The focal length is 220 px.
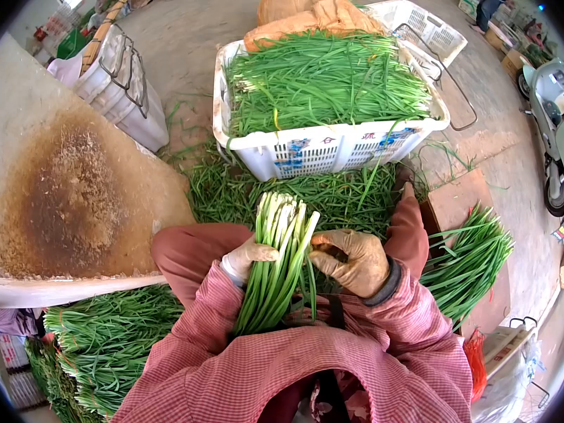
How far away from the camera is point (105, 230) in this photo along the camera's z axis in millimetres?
288

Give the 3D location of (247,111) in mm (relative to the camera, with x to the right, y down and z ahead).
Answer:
(-101, -296, 585)

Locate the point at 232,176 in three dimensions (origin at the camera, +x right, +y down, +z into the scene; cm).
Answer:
(-19.9, -14.4, 85.2)

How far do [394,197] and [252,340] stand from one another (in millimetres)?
708

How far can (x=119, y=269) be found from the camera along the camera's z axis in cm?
29.2

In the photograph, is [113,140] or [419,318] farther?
[113,140]

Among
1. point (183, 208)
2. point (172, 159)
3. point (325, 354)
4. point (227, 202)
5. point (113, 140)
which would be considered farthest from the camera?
point (172, 159)

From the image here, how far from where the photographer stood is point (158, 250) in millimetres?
389

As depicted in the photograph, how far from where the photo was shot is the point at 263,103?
1.946 feet

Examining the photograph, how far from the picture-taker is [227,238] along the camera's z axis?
1.807ft

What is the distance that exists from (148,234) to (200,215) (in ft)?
1.168

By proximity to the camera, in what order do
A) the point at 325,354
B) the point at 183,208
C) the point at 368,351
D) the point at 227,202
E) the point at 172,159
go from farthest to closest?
1. the point at 172,159
2. the point at 227,202
3. the point at 183,208
4. the point at 368,351
5. the point at 325,354

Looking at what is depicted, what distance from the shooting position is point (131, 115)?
62.1cm

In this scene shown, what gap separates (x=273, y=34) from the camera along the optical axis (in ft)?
1.838

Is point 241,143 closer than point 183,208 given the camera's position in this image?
Yes

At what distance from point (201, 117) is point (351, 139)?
2.440 ft

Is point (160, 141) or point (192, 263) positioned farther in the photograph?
point (160, 141)

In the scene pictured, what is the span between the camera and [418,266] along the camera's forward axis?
0.409 meters

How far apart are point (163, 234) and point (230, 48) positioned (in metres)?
0.643

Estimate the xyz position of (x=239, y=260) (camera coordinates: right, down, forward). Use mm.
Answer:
(-61, 71, 303)

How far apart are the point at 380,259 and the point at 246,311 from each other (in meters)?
0.204

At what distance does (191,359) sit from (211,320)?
0.256 feet

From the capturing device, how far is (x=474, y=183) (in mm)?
498
